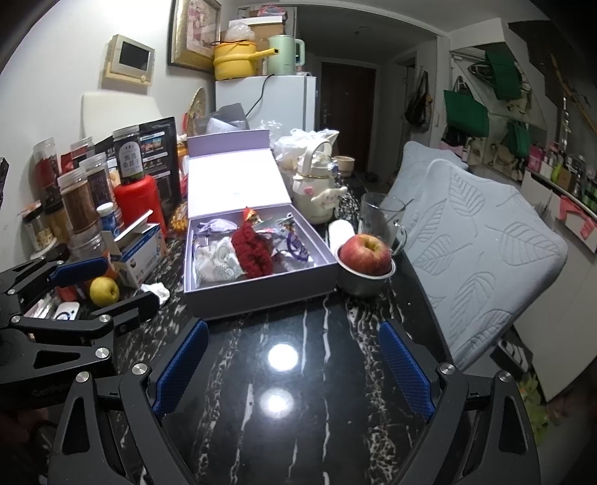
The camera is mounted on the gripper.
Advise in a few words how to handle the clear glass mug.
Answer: Grip gently and keep it upright.
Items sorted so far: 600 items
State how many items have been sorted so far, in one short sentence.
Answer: So far, 600 items have been sorted.
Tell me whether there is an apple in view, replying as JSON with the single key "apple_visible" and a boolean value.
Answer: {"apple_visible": true}
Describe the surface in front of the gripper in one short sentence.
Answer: It is a glossy black countertop with white marble-like veins.
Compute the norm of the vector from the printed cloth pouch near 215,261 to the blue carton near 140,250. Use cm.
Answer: approximately 15.2 centimetres
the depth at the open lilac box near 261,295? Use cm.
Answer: approximately 31.2 centimetres
